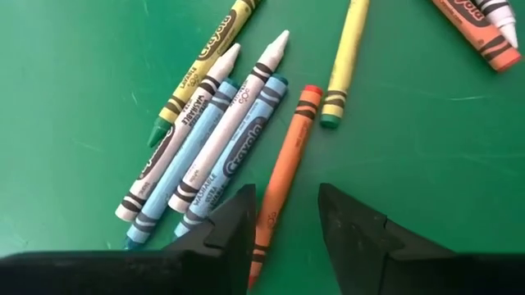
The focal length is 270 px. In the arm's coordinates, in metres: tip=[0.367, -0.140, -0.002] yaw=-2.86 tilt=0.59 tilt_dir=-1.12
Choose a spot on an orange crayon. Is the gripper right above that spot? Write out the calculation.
Orange crayon: pixel (287, 164)
Going straight down, the gripper lands at: (289, 196)
Error right in the picture: about -0.001 m
Error up in the picture: about 0.013 m
Picture right, in the arm's axes = (cos(yaw), sin(yaw)) = (cos(-2.86), sin(-2.86)) = (-0.961, -0.278)
Picture up, in the arm's axes = (-sin(yaw), cos(yaw)) = (0.278, -0.961)
Move = error right * picture right + error up * picture up = -0.001 * (-0.961, -0.278) + 0.013 * (0.278, -0.961) = (0.005, -0.012) m
Target = tip + move = (0.367, -0.140) + (0.005, -0.012) = (0.372, -0.152) m
Length of the move = sqrt(0.005^2 + (-0.012)^2) = 0.013 m
Lined up (within 0.02 m)? 0.013 < 0.02, so yes
